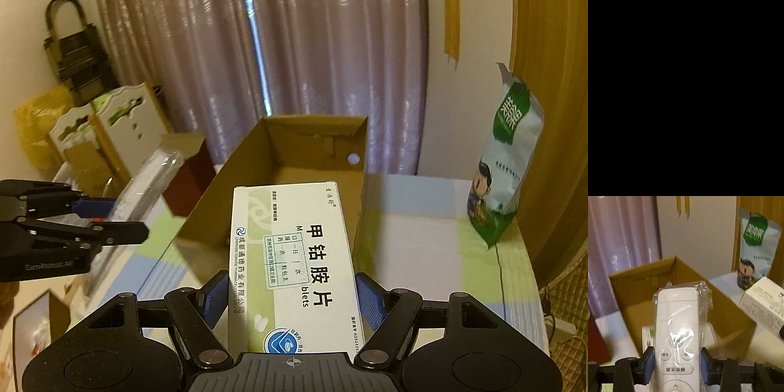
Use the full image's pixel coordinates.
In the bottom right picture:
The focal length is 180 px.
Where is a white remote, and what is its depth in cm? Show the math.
Position in the image: (677, 336)
Endpoints: (654, 343), (699, 343)
Size in pixels = 699 - 654 = 45 px
Actual size ≈ 3.5 cm
Depth = focal length * actual size / size in pixels = 180 * 3.5 / 45 = 14.0 cm
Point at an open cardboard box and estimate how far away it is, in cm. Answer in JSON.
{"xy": [732, 317], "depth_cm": 36.1}
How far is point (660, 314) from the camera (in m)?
0.15
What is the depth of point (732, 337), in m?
0.28
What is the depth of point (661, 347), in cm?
14.0
